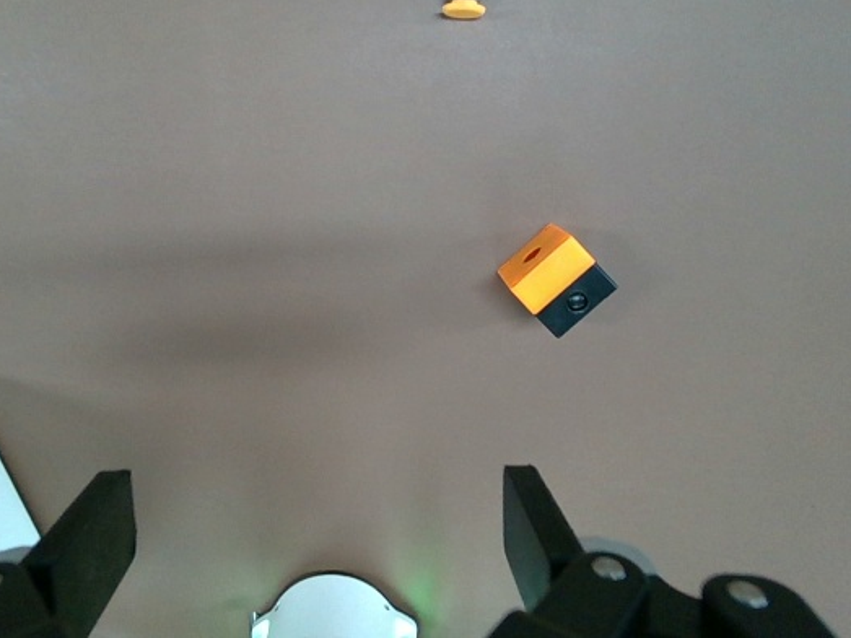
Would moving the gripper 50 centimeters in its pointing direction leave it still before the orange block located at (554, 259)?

no

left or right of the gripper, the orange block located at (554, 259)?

right

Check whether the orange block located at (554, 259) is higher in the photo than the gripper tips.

yes

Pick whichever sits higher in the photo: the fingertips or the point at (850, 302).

the point at (850, 302)

